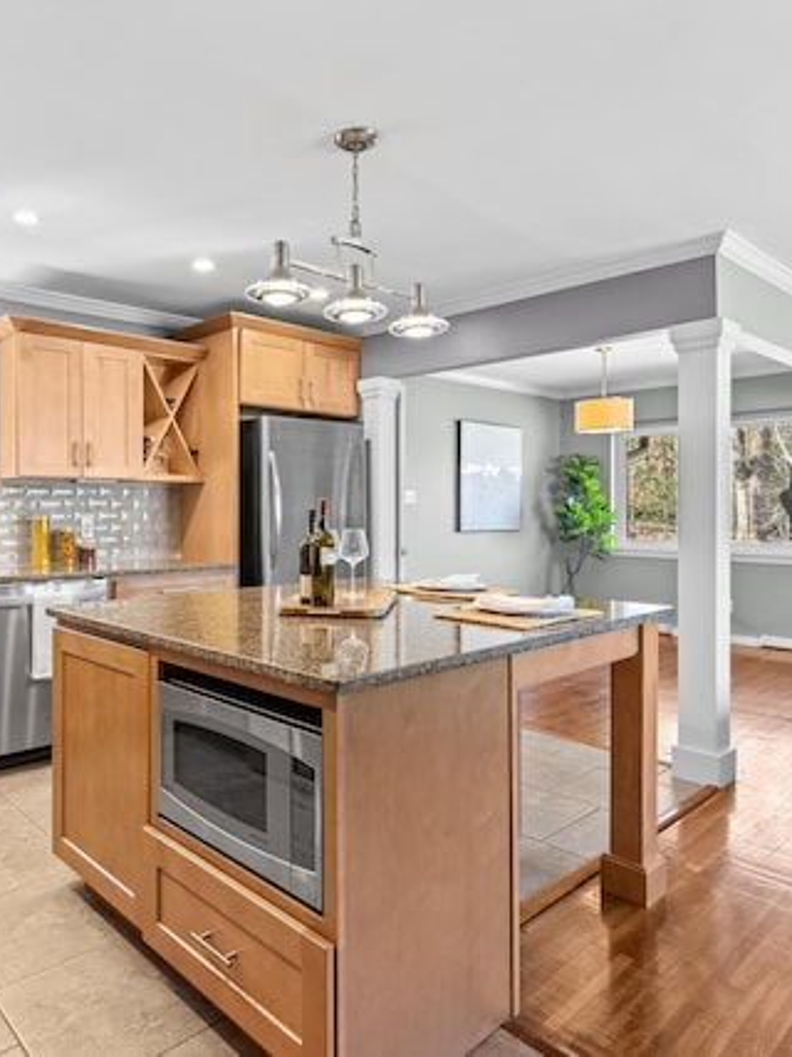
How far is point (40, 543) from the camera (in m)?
4.27
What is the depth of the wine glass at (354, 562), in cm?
231.3
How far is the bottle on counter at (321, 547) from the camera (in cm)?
233.8
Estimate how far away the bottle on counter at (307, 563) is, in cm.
240.3
